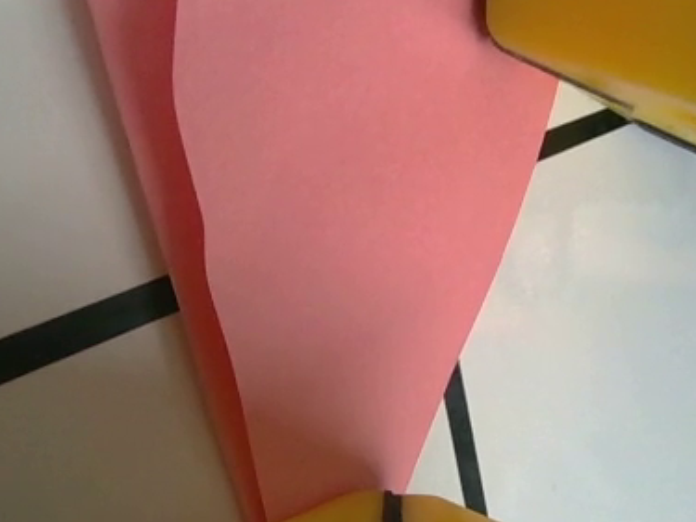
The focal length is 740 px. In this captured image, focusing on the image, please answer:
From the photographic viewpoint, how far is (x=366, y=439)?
9.2 cm

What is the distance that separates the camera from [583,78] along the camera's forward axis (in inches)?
3.52

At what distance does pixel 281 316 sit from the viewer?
0.273 feet

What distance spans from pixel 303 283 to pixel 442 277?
0.072ft

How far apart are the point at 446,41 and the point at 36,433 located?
0.212 ft

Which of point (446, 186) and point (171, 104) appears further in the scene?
point (446, 186)

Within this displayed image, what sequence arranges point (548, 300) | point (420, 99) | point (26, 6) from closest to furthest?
1. point (26, 6)
2. point (420, 99)
3. point (548, 300)

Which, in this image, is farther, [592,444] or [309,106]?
[592,444]

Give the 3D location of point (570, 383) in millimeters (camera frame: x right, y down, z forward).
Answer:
(36, 20, 118)

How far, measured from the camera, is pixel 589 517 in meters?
0.126

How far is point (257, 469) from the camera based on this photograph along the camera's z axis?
0.083 meters

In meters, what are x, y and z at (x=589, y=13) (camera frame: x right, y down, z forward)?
(0.027, -0.027, 0.080)

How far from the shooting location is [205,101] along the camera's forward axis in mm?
74

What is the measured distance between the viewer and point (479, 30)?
0.096 meters

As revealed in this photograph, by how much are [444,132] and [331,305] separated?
2.7cm

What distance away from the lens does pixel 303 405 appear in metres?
0.086

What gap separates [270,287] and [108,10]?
0.032 metres

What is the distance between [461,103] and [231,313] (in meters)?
0.041

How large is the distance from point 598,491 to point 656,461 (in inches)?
0.74

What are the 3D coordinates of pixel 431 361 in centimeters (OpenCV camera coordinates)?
(1.1, 1.3, 9.8)

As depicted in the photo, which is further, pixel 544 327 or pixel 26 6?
pixel 544 327

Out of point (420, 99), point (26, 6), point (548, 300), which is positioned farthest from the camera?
point (548, 300)

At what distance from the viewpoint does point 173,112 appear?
73mm
